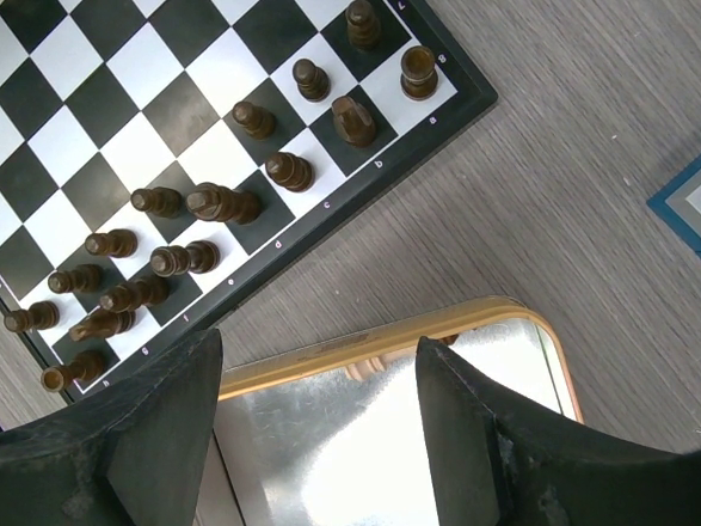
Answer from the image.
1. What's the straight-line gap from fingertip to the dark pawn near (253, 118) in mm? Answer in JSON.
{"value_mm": 132}
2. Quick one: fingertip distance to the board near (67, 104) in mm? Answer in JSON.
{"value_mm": 217}
